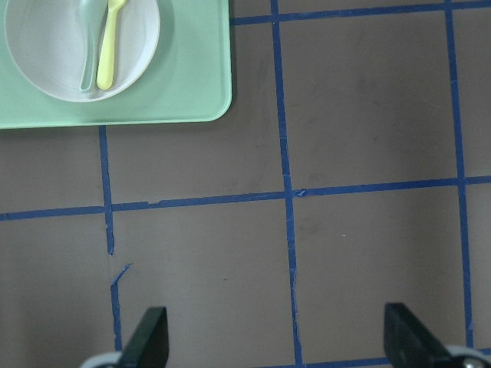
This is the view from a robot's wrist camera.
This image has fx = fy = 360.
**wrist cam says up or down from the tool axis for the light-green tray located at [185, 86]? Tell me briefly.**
Direction: up.

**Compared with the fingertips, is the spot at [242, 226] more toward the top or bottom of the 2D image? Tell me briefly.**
The spot at [242, 226] is closer to the top edge than the fingertips.

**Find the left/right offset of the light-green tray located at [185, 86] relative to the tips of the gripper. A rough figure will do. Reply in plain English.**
Roughly 10 cm to the left for the light-green tray located at [185, 86].

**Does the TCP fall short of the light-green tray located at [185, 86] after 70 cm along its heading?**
No

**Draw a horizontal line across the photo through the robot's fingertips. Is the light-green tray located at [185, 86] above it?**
Yes.

